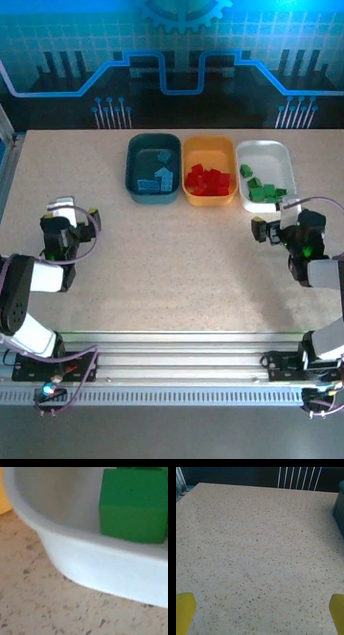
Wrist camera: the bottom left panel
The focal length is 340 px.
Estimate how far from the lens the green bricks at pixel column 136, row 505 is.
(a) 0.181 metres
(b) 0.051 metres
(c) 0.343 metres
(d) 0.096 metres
a

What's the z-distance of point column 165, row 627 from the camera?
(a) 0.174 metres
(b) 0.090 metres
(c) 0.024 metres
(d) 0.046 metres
a

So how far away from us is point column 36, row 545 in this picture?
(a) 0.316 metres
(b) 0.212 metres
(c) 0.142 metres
b

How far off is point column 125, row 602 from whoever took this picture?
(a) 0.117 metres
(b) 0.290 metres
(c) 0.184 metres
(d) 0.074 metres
c

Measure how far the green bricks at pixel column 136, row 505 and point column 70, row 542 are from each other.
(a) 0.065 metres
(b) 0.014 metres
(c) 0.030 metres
a

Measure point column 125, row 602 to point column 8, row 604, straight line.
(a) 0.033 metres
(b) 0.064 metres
b

